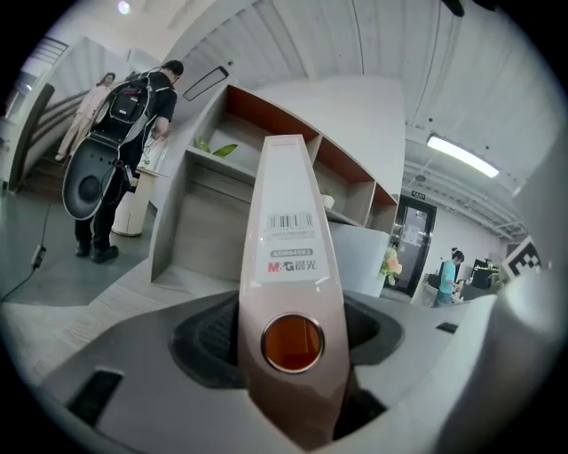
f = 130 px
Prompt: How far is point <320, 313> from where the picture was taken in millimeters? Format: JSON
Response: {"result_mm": 75}

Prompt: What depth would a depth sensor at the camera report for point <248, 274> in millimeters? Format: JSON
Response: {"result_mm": 92}

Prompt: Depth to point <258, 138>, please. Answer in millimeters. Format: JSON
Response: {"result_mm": 416}

